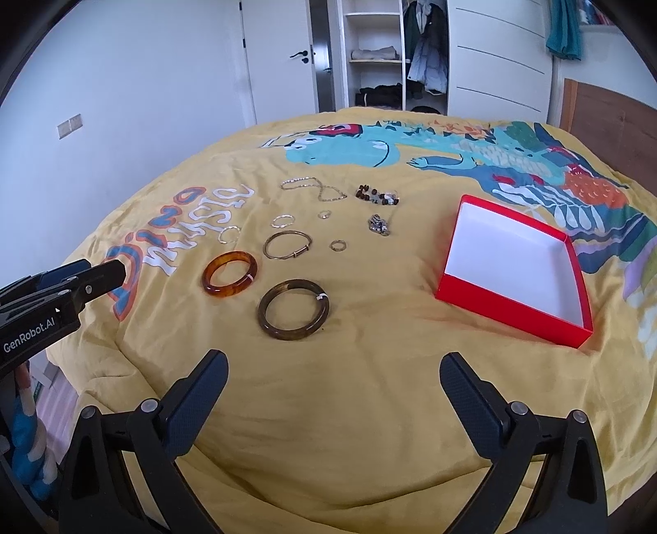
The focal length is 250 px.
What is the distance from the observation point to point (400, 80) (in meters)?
1.36

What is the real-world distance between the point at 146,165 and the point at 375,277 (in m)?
1.78

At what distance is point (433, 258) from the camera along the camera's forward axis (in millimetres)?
308

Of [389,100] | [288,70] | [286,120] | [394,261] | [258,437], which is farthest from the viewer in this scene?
[288,70]

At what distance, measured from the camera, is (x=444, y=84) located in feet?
3.64

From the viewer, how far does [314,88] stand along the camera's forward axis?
59.98 inches

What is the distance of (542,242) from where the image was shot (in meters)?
0.31

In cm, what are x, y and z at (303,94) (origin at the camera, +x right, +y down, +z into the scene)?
(-24.1, -146.2, 159.6)

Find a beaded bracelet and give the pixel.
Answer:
(377, 196)

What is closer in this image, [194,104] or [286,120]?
[286,120]

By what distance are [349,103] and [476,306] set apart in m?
1.63

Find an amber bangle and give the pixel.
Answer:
(230, 273)

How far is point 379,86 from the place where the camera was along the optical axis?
135.7cm

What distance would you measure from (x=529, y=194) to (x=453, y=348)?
45.5 cm

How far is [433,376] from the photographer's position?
200mm

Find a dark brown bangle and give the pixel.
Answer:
(293,309)

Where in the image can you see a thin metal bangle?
(287, 243)

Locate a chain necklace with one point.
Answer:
(321, 187)

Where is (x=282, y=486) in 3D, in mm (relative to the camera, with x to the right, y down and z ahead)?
(-41, 162, 147)

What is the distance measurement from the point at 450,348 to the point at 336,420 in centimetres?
12.3

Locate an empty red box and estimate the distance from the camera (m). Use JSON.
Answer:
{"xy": [515, 266], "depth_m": 0.288}

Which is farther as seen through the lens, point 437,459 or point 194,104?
point 194,104

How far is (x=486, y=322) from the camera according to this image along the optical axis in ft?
0.76
